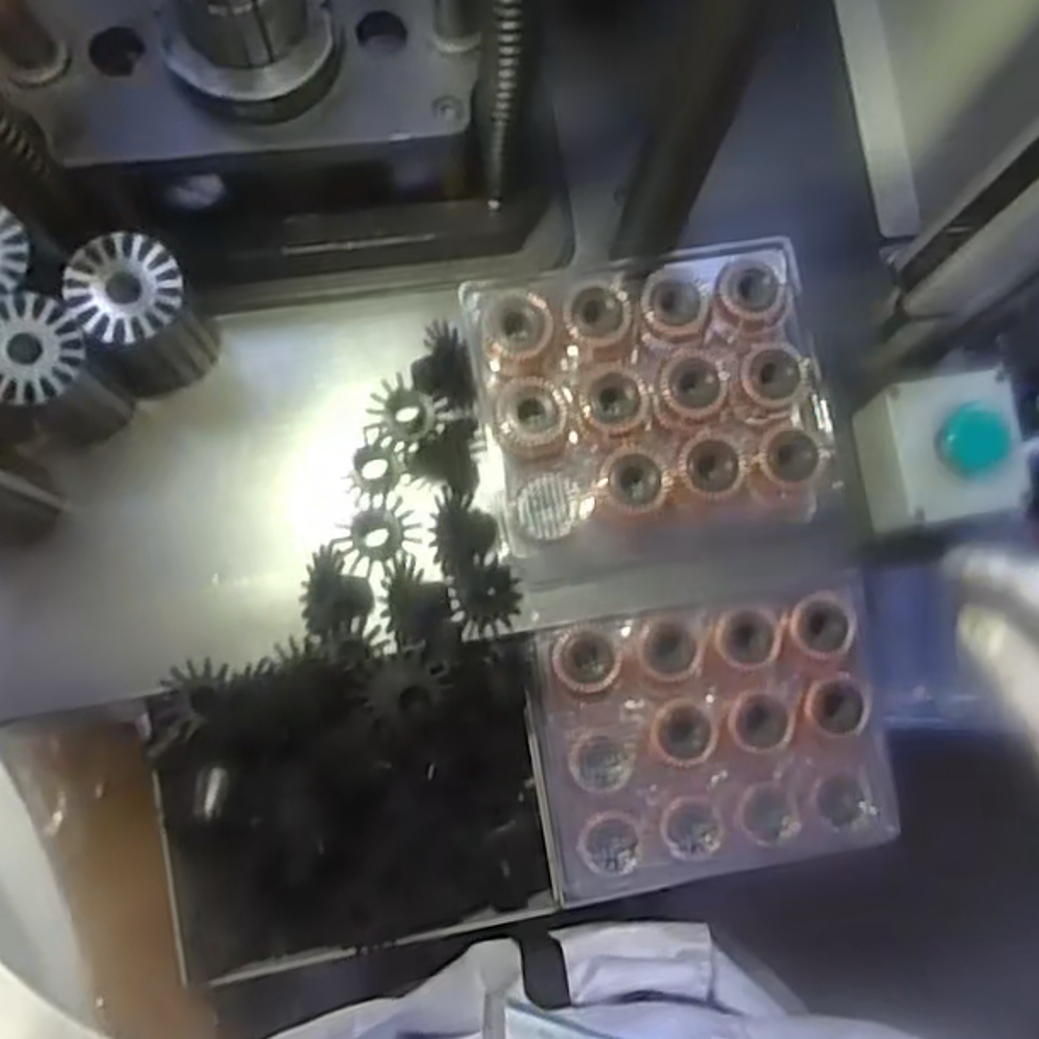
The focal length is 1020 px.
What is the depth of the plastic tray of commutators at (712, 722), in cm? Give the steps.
Endpoints: (538, 789), (883, 726)
Actual size ≈ 20.2 cm
Size in pixels = sqrt((883 - 538)^2 + (789 - 726)^2) = 351 px
Distance = focal length * actual size / size in pixels = 1020 * 20.2 / 351 = 58.7 cm
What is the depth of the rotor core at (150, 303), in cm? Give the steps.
Endpoints: (94, 237), (190, 385)
Actual size ≈ 9.2 cm
Size in pixels = sqrt((190 - 94)^2 + (385 - 237)^2) = 176 px
Distance = focal length * actual size / size in pixels = 1020 * 9.2 / 176 = 53.3 cm
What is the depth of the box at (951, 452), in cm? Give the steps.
Endpoints: (859, 468), (1024, 436)
Actual size ≈ 9.7 cm
Size in pixels = sqrt((1024 - 859)^2 + (468 - 436)^2) = 168 px
Distance = focal length * actual size / size in pixels = 1020 * 9.7 / 168 = 58.9 cm
